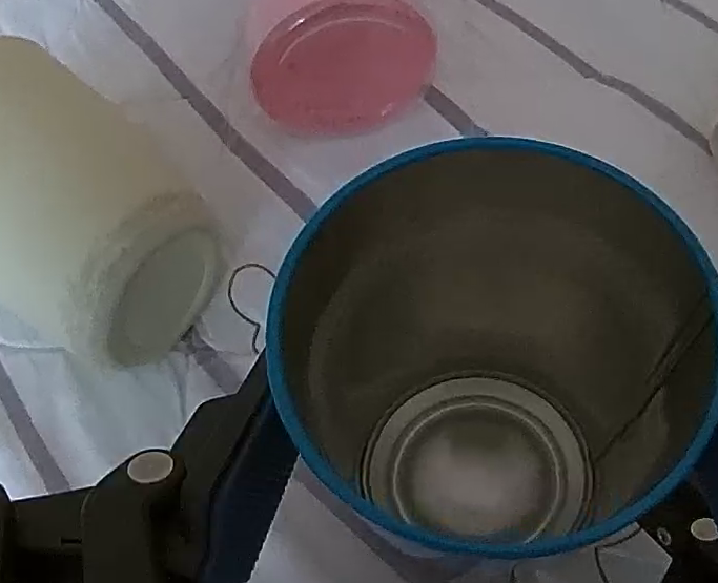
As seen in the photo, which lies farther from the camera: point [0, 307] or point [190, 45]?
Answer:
point [190, 45]
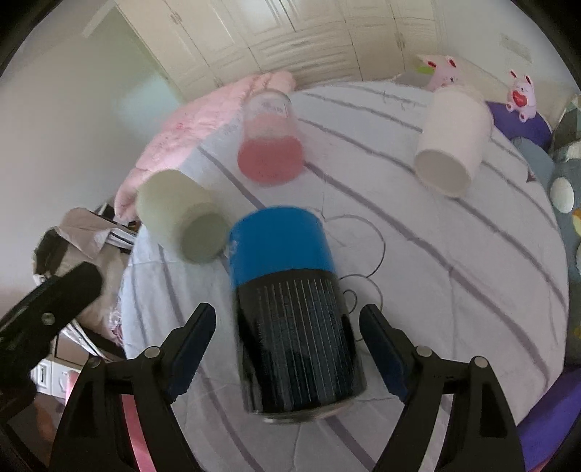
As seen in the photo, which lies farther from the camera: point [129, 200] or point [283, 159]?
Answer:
point [129, 200]
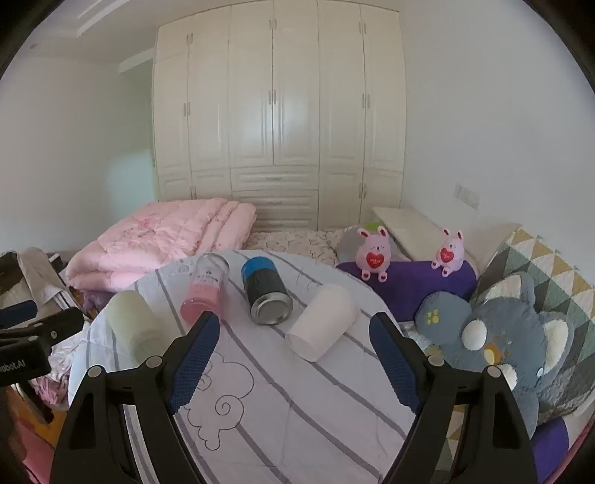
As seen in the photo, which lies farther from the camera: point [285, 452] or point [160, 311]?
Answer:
point [160, 311]
